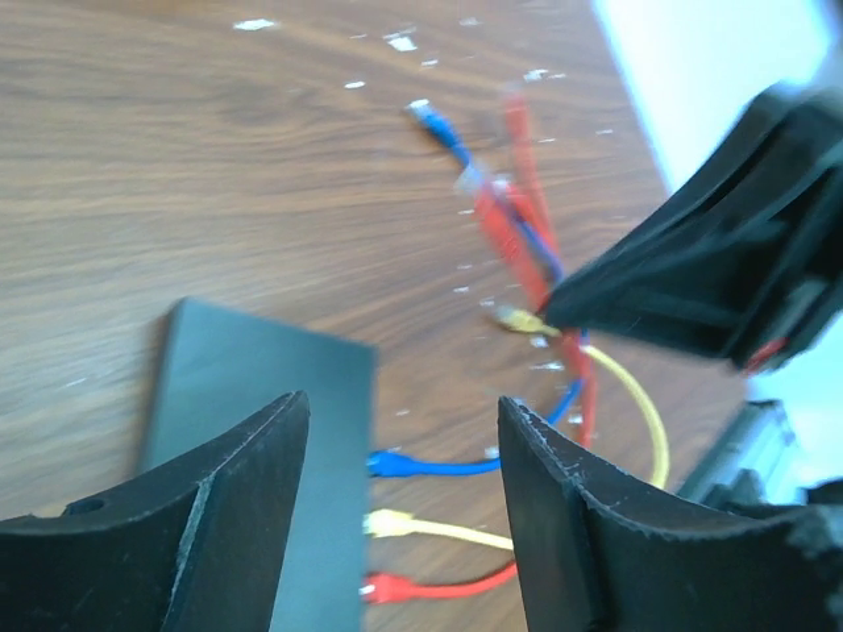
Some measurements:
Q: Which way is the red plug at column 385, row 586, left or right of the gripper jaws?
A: Left
